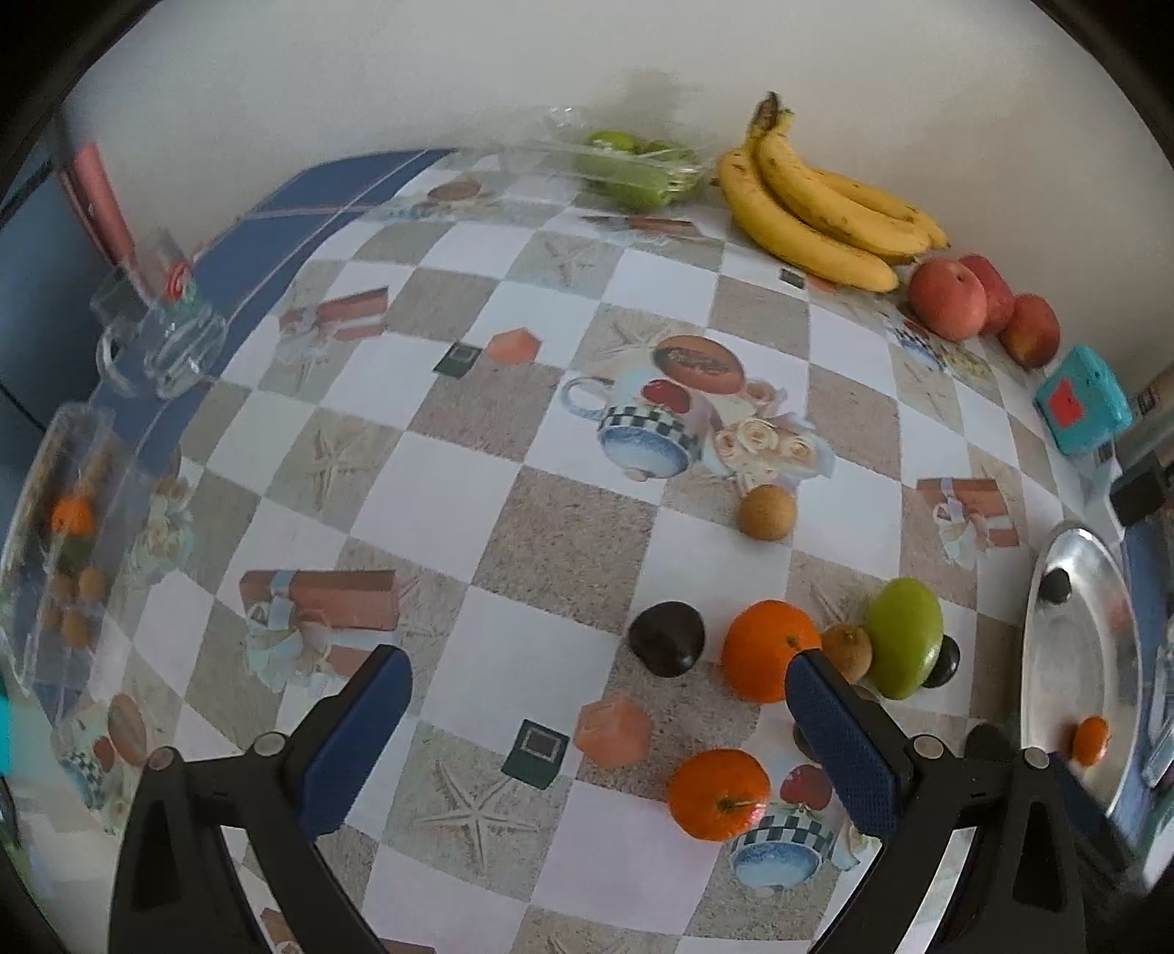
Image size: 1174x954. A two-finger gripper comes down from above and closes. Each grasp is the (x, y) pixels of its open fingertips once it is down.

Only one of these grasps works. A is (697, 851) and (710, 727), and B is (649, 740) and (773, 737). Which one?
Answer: A

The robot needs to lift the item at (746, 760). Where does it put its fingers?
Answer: [[666, 848], [752, 729]]

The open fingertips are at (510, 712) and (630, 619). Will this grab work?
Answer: No

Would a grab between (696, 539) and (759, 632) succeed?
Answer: No

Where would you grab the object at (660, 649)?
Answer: [[632, 591], [701, 692]]

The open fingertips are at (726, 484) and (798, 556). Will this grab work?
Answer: Yes

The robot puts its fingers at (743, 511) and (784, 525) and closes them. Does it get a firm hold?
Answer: No

